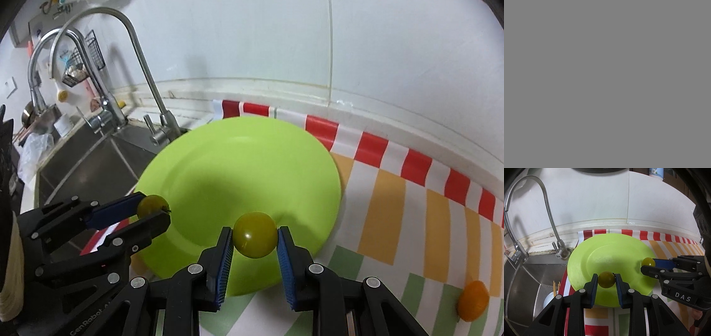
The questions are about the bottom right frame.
### Is the green fruit seen at column 606, row 280 in front of the green plate seen at column 581, row 260, as seen from the camera?
yes

### What depth does the camera see pixel column 625, row 254 at? Give it in centimeters. Digits only.
21.1

### Which is the closer of the two, pixel column 567, row 226 or pixel column 622, row 303?
pixel column 622, row 303

### Distance from camera: which is greater, pixel column 657, row 244 or pixel column 627, row 201?
pixel column 657, row 244

### For this image, is pixel column 610, row 204 less than 30 centimeters away from the camera?
yes

### Give the depth of pixel column 554, row 261 relative to the camera. Give it in centimeters. Digits only.
23.0

### How far would I have to move to get from the green fruit seen at column 606, row 280 to the green plate seen at column 581, row 260 in a straight line? Give it in centimeters. Digits only.
10.1

